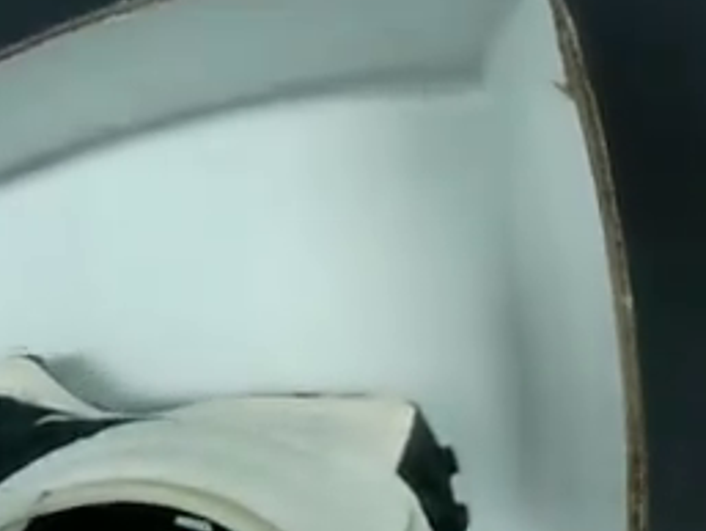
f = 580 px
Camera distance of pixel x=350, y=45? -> It's roughly 0.219 m from the lens.
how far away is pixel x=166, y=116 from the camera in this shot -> Somewhere near 0.257 m.
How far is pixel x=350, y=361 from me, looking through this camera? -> Looks like 0.246 m.
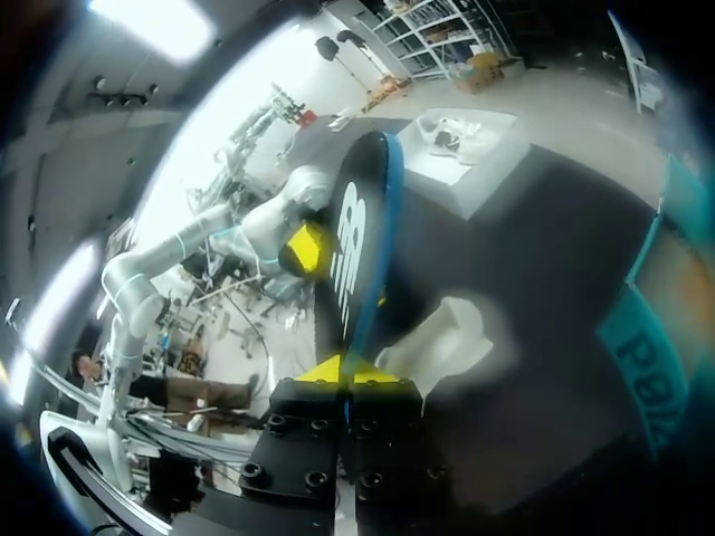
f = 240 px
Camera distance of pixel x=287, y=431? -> It's roughly 0.066 m from the lens.
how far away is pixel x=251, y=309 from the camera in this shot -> Somewhere near 2.862 m.
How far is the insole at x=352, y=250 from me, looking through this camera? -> Looks like 0.101 m.
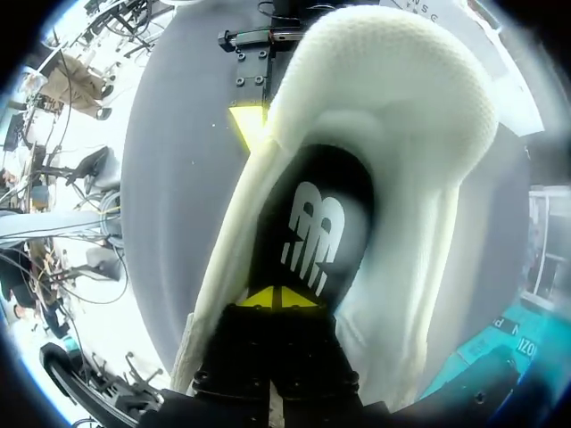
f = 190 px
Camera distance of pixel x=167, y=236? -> It's roughly 0.136 m from the lens.
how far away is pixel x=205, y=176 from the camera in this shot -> Somewhere near 0.131 m.
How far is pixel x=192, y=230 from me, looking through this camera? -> Looks like 0.134 m.
